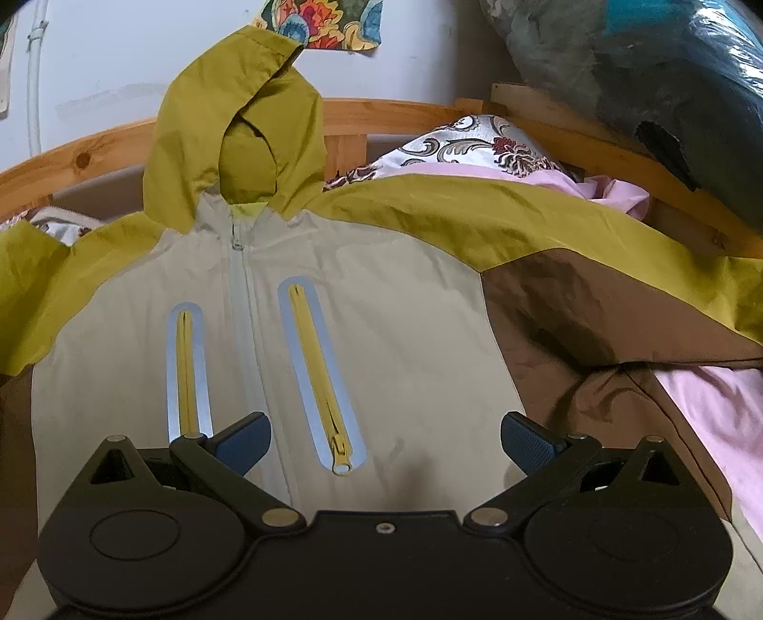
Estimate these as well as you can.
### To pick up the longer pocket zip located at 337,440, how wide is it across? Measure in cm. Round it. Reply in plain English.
A gripper closing on the longer pocket zip located at 337,440 needs an opening of about 3 cm.

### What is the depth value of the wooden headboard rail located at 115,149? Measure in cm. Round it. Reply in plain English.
The distance from the camera to the wooden headboard rail located at 115,149 is 29 cm.

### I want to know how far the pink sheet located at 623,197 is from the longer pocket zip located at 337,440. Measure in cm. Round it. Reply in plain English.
Taking depth into account, the pink sheet located at 623,197 and the longer pocket zip located at 337,440 are 39 cm apart.

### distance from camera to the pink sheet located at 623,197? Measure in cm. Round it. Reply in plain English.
The distance from the camera to the pink sheet located at 623,197 is 32 cm.

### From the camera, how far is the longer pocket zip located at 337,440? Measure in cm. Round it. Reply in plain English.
The distance from the camera to the longer pocket zip located at 337,440 is 22 cm.

